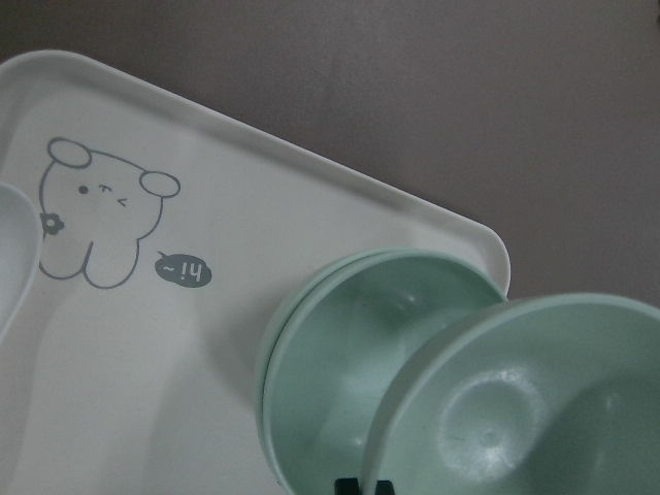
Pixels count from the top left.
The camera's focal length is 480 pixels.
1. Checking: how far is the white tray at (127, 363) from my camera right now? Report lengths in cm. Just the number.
23.7
